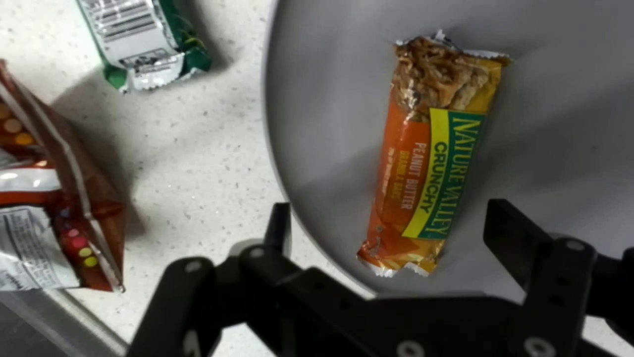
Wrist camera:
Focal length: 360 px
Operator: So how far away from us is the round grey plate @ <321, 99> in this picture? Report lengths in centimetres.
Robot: roughly 18 centimetres
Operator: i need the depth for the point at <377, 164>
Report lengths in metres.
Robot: roughly 0.19 metres
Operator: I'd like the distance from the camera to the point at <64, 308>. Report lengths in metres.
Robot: roughly 0.24 metres
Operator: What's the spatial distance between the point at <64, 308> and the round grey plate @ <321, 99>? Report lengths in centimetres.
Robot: roughly 23 centimetres
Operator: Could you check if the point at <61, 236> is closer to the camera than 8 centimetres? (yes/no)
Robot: no
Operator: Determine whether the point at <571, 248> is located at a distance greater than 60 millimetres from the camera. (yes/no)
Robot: yes
